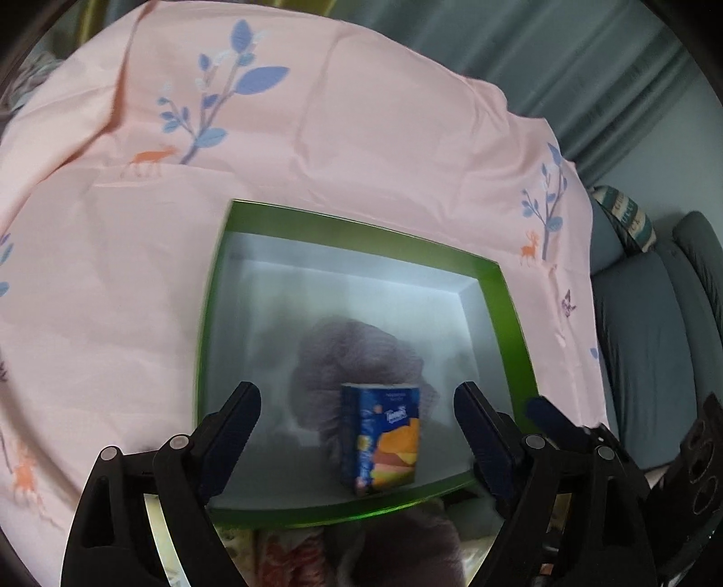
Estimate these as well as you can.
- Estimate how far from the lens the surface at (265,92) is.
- Approx. 244 millimetres.
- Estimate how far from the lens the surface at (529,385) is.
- Approx. 219 millimetres.
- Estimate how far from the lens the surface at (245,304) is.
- Approx. 211 millimetres.
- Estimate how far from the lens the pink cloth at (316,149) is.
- Approx. 306 millimetres.
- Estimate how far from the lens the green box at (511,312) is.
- Approx. 252 millimetres.
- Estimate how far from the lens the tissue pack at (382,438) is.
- Approx. 155 millimetres.
